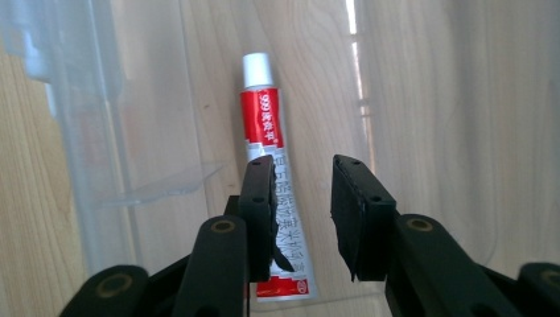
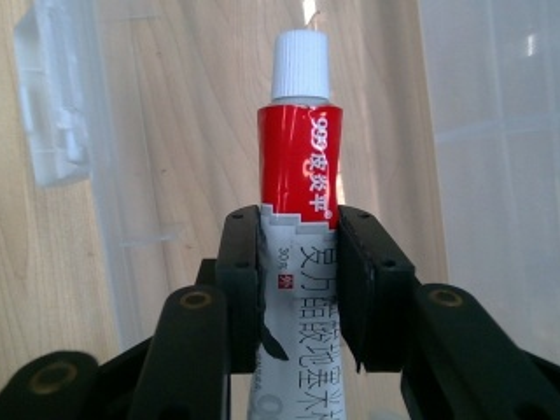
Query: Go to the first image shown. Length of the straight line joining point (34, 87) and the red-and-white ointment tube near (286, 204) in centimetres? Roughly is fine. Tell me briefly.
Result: Estimated: 15 cm.
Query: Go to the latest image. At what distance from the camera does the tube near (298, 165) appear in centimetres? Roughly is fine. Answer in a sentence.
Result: It's roughly 9 cm from the lens.
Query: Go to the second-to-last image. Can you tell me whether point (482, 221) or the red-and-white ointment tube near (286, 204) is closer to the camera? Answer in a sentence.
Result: The red-and-white ointment tube near (286, 204) is closest.
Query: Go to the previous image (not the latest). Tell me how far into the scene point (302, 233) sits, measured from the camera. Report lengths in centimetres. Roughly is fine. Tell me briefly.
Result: Looks like 16 cm.
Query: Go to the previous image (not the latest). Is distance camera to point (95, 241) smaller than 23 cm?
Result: yes
